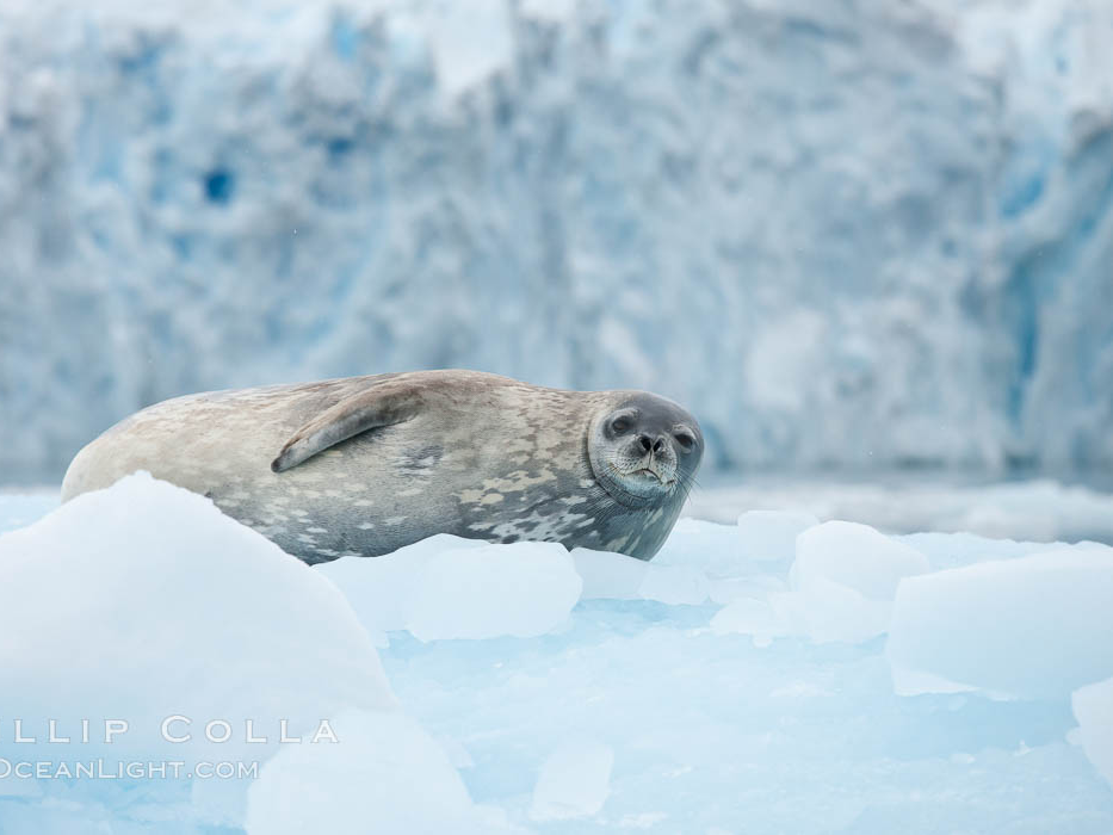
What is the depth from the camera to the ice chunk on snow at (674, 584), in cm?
2753.4
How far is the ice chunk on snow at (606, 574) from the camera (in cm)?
2757.5
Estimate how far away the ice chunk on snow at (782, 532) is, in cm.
2862.1
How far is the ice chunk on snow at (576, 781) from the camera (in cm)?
2635.5
